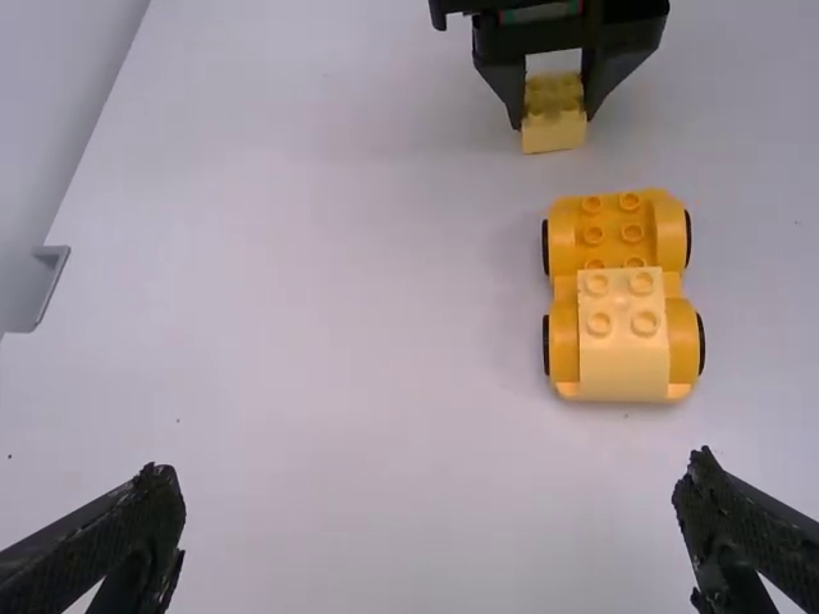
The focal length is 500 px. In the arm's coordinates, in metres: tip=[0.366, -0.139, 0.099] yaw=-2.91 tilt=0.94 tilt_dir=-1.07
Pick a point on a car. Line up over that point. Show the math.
Car: at (621, 298)
Spot straight below the gripper: (532, 518)
Gap right in the image ≈ 0.047 m
Gap up in the image ≈ 0.075 m
Image right, in the arm's axes = (cos(yaw), sin(yaw)) = (cos(-2.91), sin(-2.91)) = (-0.973, -0.230)
Image up, in the arm's axes = (-sin(yaw), cos(yaw)) = (0.230, -0.973)
Move = gap right × image right + gap up × image up = 0.047 × (-0.973, -0.230) + 0.075 × (0.230, -0.973) = (-0.028, -0.084) m
New position = tip + move = (0.366, -0.139) + (-0.028, -0.084) = (0.338, -0.223) m
Length of the move = √((-0.028)² + (-0.084)²) = 0.089 m
Already lined up (within 0.02 m)? 0.089 ≥ 0.02, so no
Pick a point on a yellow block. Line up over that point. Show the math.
Yellow block: at (553, 114)
Spot straight below the gripper: (532, 518)
Gap right in the image ≈ 0.033 m
Gap up in the image ≈ 0.187 m
Image right, in the arm's axes = (cos(yaw), sin(yaw)) = (cos(-2.91), sin(-2.91)) = (-0.973, -0.230)
Image up, in the arm's axes = (-sin(yaw), cos(yaw)) = (0.230, -0.973)
Move = gap right × image right + gap up × image up = 0.033 × (-0.973, -0.230) + 0.187 × (0.230, -0.973) = (0.011, -0.190) m
New position = tip + move = (0.366, -0.139) + (0.011, -0.190) = (0.377, -0.329) m
Length of the move = √(0.011² + (-0.190)²) = 0.190 m
Already lined up (within 0.02 m)? 0.190 ≥ 0.02, so no
